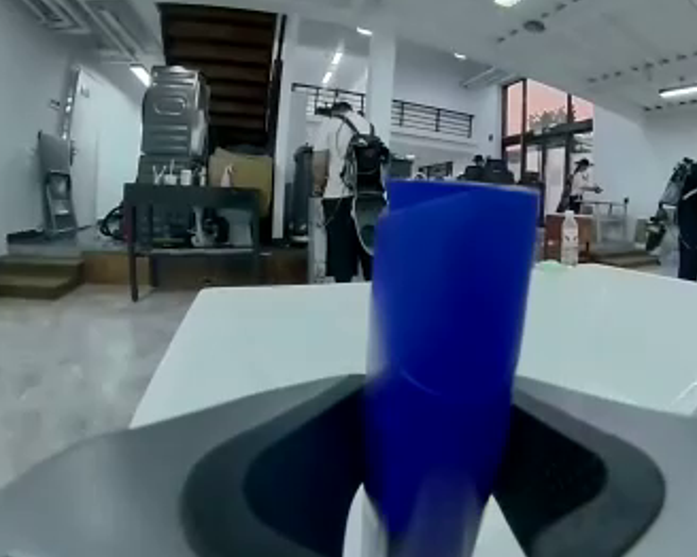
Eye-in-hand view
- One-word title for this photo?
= Workshop
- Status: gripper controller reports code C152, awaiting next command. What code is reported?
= The reported code is C152.
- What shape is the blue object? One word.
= Cylindrical
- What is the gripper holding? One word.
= Cup
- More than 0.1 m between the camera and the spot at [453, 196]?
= nope
